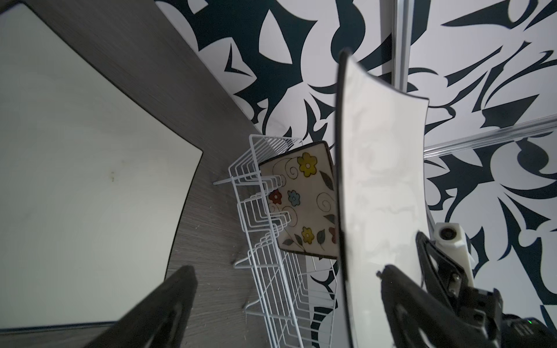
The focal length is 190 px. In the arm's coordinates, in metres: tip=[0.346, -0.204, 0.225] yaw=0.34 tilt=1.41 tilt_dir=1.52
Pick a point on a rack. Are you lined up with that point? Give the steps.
Rack: pixel (289, 297)
Going straight down, the gripper lands at: (43, 306)
Offset right in the picture ≈ 0.238 m
Offset up in the picture ≈ 0.025 m
Picture right, in the arm's axes = (cos(yaw), sin(yaw)) = (cos(0.34), sin(0.34)) = (0.943, 0.333)
Picture up, in the arm's axes = (-sin(yaw), cos(yaw)) = (-0.333, 0.943)
Move = offset right × picture right + offset up × picture up = 0.238 × (0.943, 0.333) + 0.025 × (-0.333, 0.943) = (0.216, 0.103) m
Goal = tip + move = (0.346, -0.204) + (0.216, 0.103) = (0.562, -0.101) m
Length of the move = √(0.216² + 0.103²) = 0.239 m
Lined up (within 0.02 m)? 0.239 ≥ 0.02, so no
